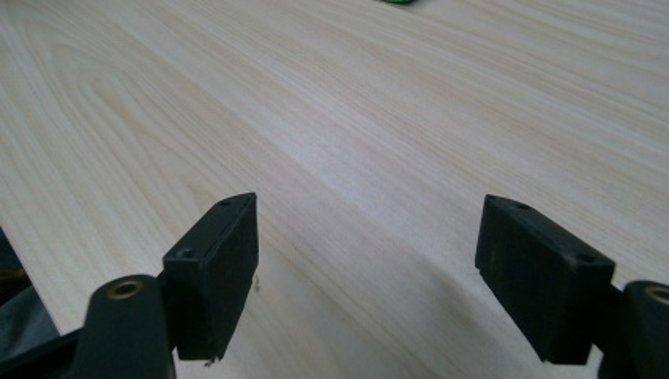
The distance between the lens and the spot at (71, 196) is 151 millimeters.
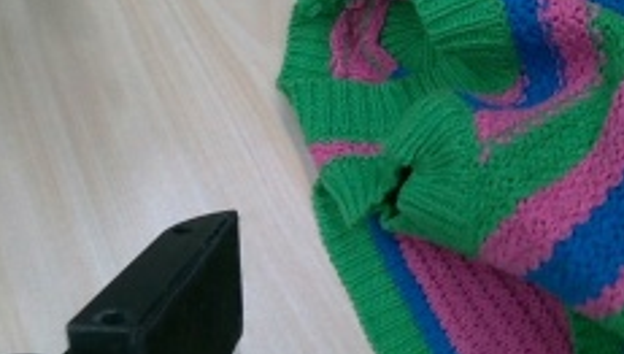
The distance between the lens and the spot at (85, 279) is 229 millimeters.
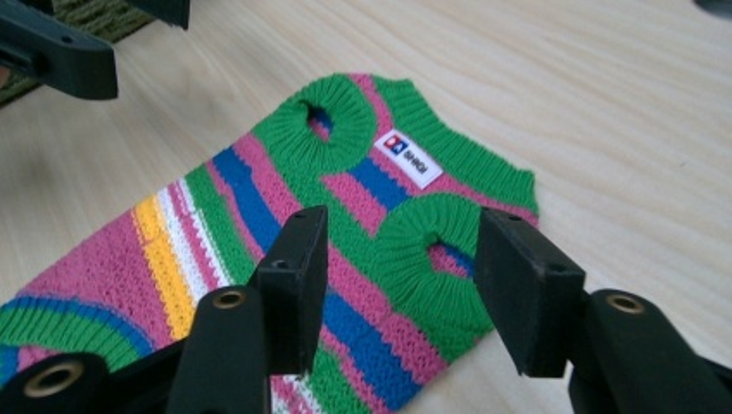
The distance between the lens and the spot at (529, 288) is 74 millimeters.
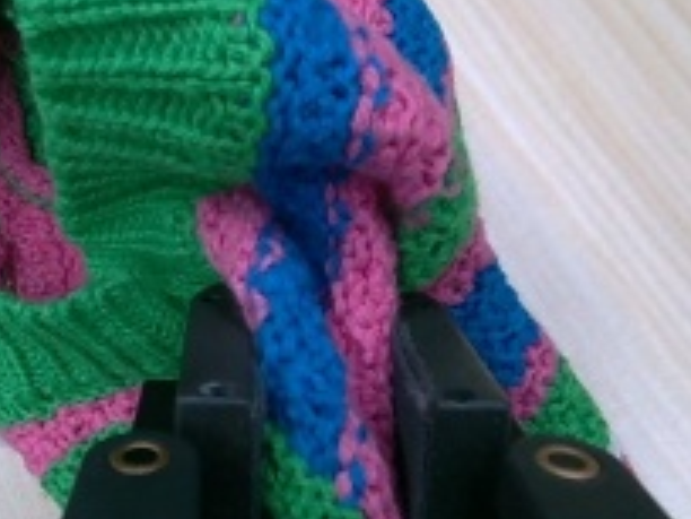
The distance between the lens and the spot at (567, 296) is 236 millimeters.
